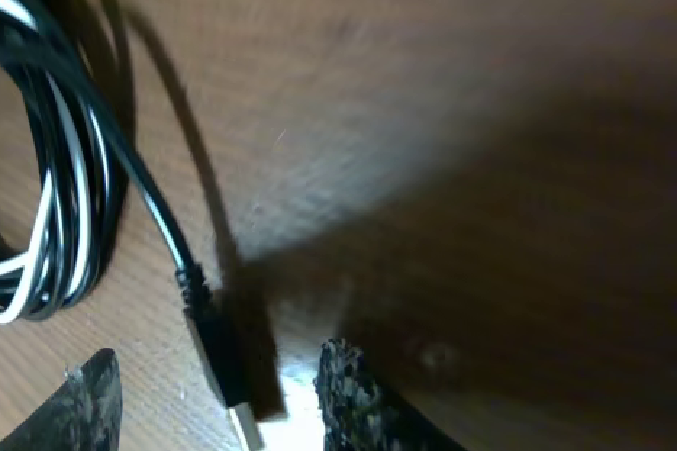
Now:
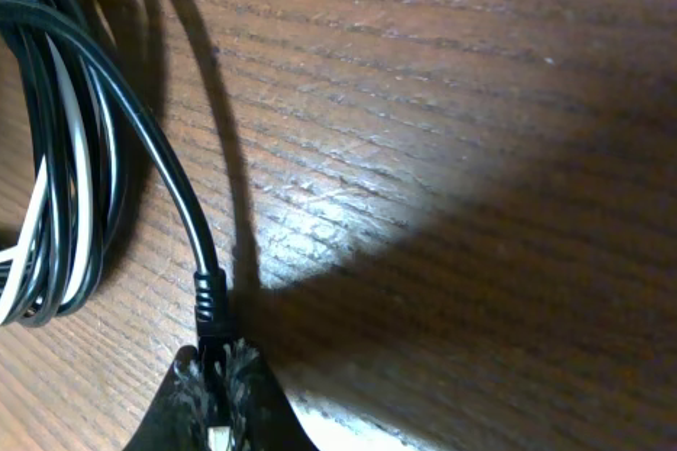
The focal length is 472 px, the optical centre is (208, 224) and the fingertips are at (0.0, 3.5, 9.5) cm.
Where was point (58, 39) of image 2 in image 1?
[58, 78]
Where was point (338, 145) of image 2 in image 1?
[283, 171]
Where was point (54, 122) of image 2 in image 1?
[57, 149]
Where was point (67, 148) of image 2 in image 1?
[69, 171]
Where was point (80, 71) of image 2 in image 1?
[77, 106]
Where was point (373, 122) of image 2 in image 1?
[311, 153]
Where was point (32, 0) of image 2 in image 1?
[35, 46]
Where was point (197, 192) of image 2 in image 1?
[173, 209]
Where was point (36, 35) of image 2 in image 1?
[39, 74]
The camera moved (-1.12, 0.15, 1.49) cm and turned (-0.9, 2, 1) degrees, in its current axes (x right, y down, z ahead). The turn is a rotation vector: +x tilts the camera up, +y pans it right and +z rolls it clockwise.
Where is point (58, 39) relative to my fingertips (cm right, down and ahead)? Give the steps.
Match in image 1: (58, 78)
Lens distortion: small
Corrected for the turn = (58, 78) rotated by (0.9, -2, -1) degrees = (36, 71)
Shift in y = 71 - 39 = 32 px
Pixels from centre = 71 - 224 = -153 px
Depth = (focal length * move down - pixels from centre * move ahead) / shift = (472 * 0.15 - (-153) * 1.49) / 32 = (70.8 - (-227.97)) / 32 = 298.77 / 32 = 9.3 cm
Right of the camera = (x - centre x) * depth / focal length = (58 - 208) * 9.3 / 472 = -3.0 cm
Down from the camera = (y - centre y) * depth / focal length = (39 - 224) * 9.3 / 472 = -3.6 cm
Offset = (right, down, depth) - fingertips = (-3.0, -3.6, 9.3) - (0.0, 3.5, 9.5) = (-3.0, -7.1, -0.2) cm
Between the fingers? no
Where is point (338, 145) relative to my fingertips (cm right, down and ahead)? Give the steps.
Match in image 1: (283, 171)
Lens distortion: small
Corrected for the turn = (283, 171) rotated by (0.9, -2, -1) degrees = (265, 163)
Shift in x = 265 - 338 = -73 px
Pixels from centre = 265 - 208 = 57 px
Depth = (focal length * move right - pixels from centre * move ahead) / shift = (472 * (-1.12) - 57 * 1.49) / (-73) = (-528.64 - 84.93) / (-73) = -613.57 / (-73) = 8.4 cm
Right of the camera = (x - centre x) * depth / focal length = (338 - 208) * 8.4 / 472 = 2.3 cm
Down from the camera = (y - centre y) * depth / focal length = (145 - 224) * 8.4 / 472 = -1.4 cm
Offset = (right, down, depth) - fingertips = (2.3, -1.4, 8.4) - (0.0, 3.5, 9.5) = (2.3, -4.9, -1.1) cm
Between the fingers? no
